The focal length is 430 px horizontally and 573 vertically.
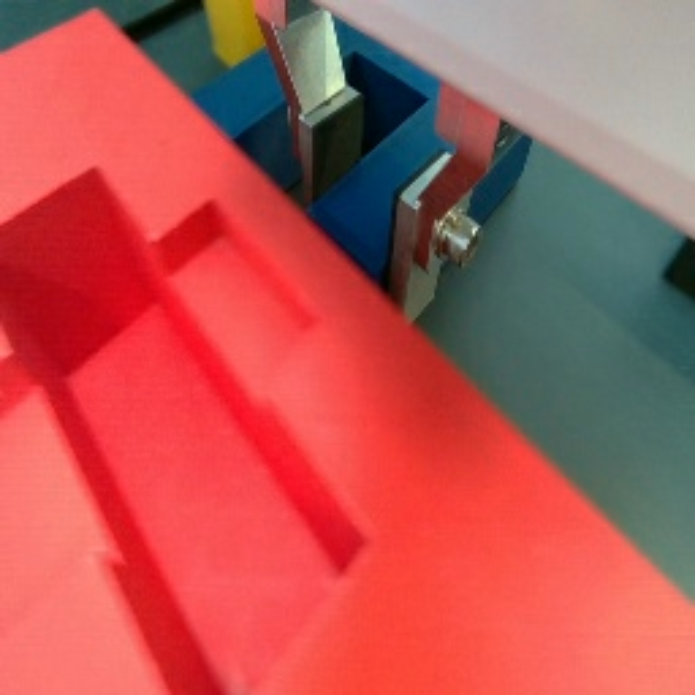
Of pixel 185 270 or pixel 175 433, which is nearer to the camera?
pixel 185 270

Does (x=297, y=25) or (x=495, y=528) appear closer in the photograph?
(x=495, y=528)

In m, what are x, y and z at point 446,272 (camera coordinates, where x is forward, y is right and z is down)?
(0.166, 0.042, -0.023)

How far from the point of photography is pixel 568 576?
67 mm

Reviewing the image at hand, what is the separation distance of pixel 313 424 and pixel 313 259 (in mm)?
31

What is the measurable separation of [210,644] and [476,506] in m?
0.074

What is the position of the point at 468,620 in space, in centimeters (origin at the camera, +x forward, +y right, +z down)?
(6.5, 2.0, 3.1)

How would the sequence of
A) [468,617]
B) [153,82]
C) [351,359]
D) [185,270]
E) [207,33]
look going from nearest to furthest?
1. [468,617]
2. [351,359]
3. [185,270]
4. [153,82]
5. [207,33]

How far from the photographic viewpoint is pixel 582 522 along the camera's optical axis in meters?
0.070

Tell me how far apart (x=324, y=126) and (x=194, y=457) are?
0.095 metres

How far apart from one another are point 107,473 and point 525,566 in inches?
4.20

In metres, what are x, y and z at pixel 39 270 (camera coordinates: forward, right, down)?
(0.117, -0.083, -0.017)

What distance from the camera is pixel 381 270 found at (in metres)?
0.146

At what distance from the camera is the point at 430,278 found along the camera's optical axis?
0.489 feet

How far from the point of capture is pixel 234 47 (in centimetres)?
22.3

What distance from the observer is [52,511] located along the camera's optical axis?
83mm

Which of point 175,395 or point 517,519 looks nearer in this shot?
point 517,519

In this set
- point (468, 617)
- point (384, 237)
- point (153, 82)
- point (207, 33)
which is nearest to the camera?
point (468, 617)

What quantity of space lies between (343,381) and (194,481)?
0.064m

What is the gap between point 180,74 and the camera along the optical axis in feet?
0.765

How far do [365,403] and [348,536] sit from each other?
1.9cm

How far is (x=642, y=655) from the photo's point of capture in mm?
62

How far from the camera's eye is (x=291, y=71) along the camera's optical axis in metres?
0.141
